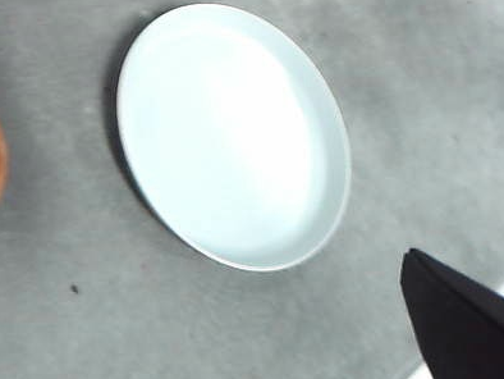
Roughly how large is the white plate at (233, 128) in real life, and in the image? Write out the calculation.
Physical size ≈ 18.9 cm
Edges: (163, 14), (303, 259)
Apparent size = √((303 − 163)² + (259 − 14)²) = 282 px
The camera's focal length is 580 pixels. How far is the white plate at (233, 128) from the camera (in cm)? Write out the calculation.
Distance from the camera = focal length × physical size ÷ apparent size = 580 × 18.9 ÷ 282 = 38.9 cm
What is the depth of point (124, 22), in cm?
39.6
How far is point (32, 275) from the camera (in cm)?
30.7
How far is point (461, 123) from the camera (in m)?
0.56
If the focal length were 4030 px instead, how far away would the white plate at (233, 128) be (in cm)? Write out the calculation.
Distance from the camera = focal length × physical size ÷ apparent size = 4030 × 18.9 ÷ 282 = 270.1 cm
